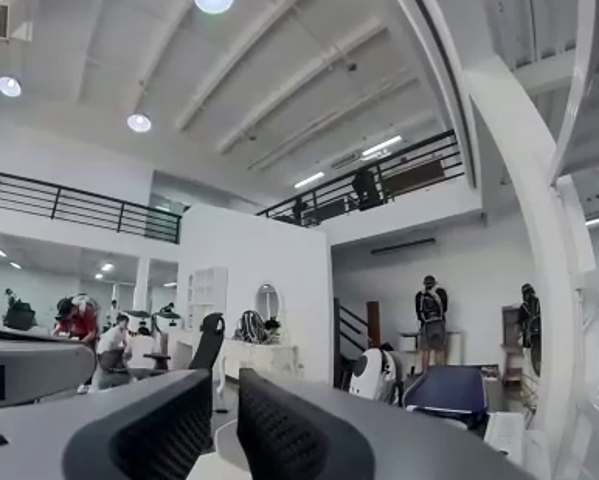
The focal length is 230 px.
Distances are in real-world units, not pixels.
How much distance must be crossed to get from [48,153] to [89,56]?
234.3 centimetres

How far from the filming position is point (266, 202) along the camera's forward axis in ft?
26.663

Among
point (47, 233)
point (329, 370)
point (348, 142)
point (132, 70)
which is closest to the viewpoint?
point (329, 370)

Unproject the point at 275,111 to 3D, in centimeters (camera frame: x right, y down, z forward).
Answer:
(-47.6, -339.4, 585.7)

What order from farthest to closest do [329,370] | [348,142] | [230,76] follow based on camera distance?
1. [348,142]
2. [230,76]
3. [329,370]

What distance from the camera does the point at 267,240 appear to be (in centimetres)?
336.8

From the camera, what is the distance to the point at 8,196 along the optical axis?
2277mm

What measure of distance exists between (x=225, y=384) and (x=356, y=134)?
6951 mm

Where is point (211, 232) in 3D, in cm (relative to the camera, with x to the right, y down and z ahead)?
(-168.1, -16.5, 433.4)

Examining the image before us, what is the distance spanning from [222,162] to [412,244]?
5.705m

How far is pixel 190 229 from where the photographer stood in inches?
195.59

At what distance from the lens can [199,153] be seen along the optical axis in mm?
6359

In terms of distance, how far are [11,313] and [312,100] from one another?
26.060ft

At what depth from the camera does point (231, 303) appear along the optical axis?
348.1cm

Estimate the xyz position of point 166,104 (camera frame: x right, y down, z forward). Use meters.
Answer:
(-3.188, -3.640, 4.976)

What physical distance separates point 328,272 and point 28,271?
24.706ft

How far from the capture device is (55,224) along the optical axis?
118.40 inches

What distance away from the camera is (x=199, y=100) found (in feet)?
16.520

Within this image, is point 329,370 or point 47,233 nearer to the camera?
point 329,370

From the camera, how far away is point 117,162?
14.367ft

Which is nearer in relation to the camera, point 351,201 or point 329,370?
point 329,370

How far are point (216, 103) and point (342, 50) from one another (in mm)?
3244
